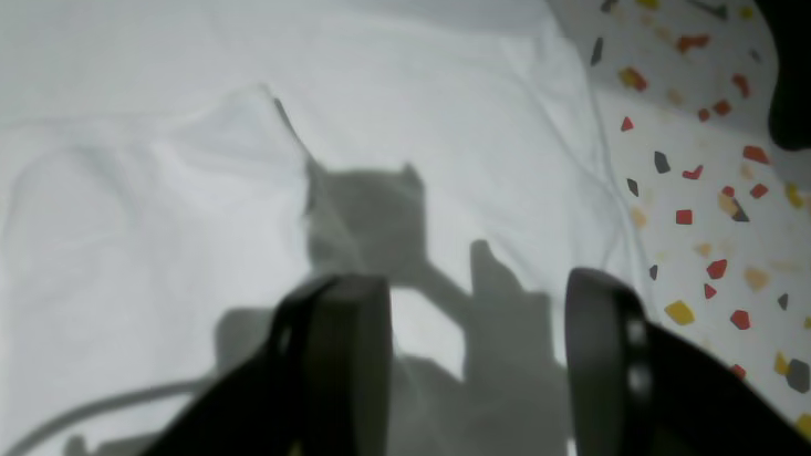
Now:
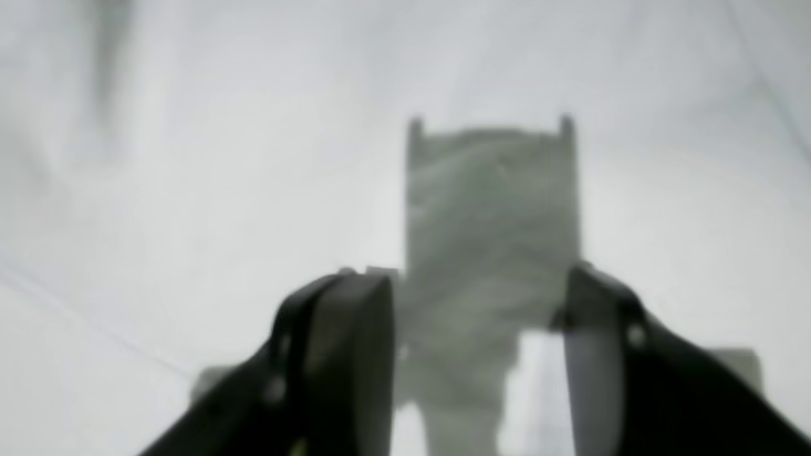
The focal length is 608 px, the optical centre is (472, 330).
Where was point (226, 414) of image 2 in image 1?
on the gripper
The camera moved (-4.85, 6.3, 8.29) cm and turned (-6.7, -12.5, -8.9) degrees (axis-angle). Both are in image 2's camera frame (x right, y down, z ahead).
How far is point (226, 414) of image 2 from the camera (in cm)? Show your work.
Same point in image 1: it moves with the camera, so can't triangulate
Depth ≈ 7.8 cm
